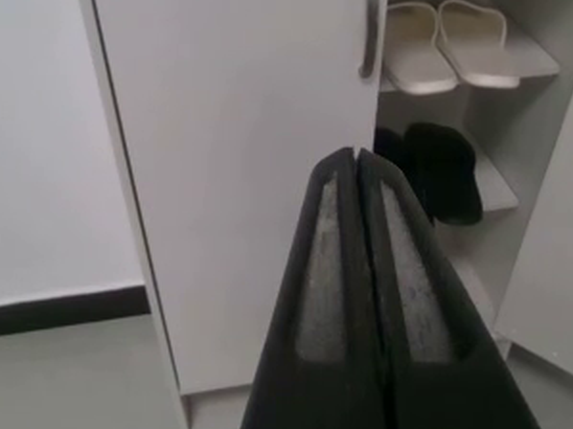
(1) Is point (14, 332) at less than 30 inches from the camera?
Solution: No.
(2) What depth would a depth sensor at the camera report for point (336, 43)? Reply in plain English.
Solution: From the viewpoint of this photo, point (336, 43) is 19.0 inches away.
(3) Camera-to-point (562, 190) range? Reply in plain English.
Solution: Point (562, 190) is at a depth of 25.3 inches.
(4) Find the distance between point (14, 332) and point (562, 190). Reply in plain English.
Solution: The Euclidean distance from point (14, 332) to point (562, 190) measures 31.8 inches.
